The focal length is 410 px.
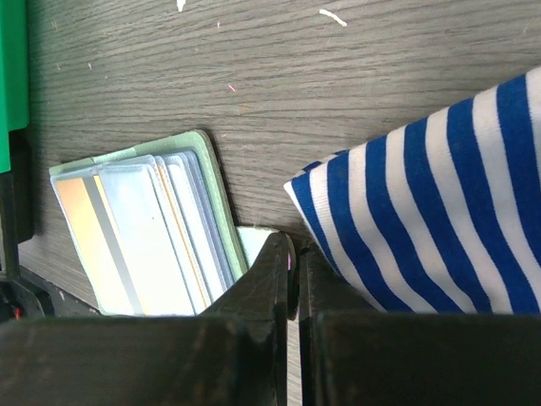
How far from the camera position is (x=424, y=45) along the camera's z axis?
99 mm

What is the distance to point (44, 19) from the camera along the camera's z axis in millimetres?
222

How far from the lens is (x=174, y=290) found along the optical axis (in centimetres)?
20.3

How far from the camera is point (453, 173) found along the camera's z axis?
0.080 m

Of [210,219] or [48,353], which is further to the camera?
[210,219]

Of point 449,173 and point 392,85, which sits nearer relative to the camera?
point 449,173

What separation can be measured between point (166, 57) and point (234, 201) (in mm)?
63

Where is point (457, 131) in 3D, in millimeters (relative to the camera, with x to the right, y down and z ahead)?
(37, -14, 78)

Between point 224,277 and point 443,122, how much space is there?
0.120 metres

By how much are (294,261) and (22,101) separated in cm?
22.0

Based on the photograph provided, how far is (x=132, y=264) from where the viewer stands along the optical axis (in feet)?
0.732

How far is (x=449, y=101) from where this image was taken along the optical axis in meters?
0.099

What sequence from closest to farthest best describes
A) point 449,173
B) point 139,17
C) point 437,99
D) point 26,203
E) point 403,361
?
point 403,361, point 449,173, point 437,99, point 139,17, point 26,203

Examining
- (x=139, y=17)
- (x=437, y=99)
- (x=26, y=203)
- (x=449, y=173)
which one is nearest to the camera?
(x=449, y=173)

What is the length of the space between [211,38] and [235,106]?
0.99 inches

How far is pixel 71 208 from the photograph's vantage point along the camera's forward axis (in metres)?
0.251

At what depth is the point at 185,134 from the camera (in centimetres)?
17.0

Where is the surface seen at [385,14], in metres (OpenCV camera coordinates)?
(0.030, -0.048, 0.103)

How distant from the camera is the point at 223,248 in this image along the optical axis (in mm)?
174

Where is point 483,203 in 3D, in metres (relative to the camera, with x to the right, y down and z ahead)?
(0.044, 0.000, 0.081)

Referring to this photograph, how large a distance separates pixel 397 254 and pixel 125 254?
0.170m

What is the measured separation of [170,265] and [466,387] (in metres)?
0.180

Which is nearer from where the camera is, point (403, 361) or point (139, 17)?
point (403, 361)
